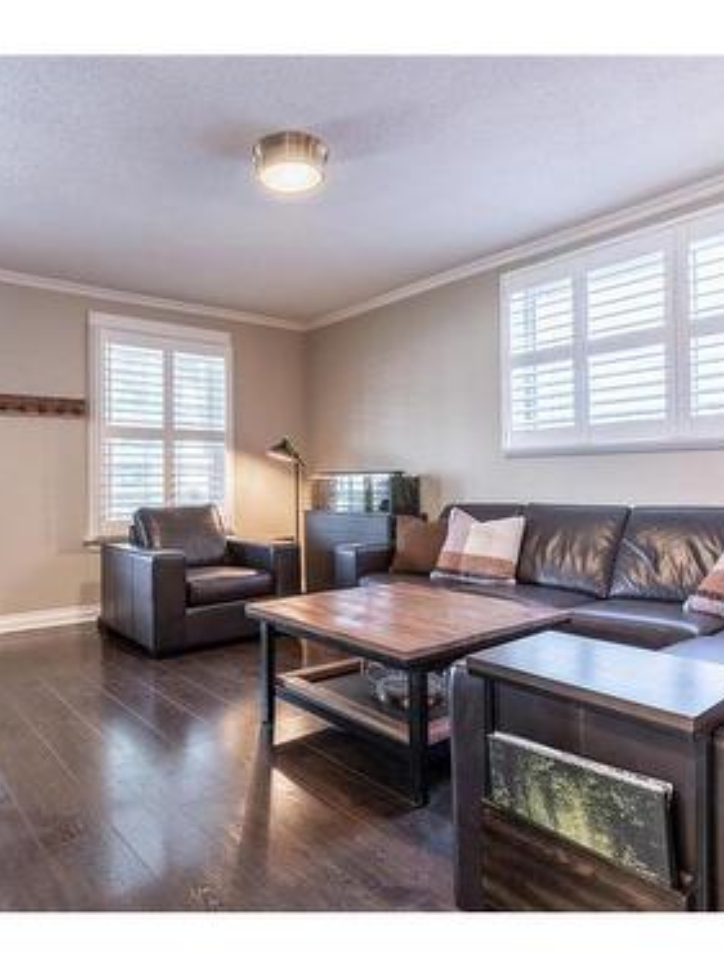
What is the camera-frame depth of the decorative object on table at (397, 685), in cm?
231.2
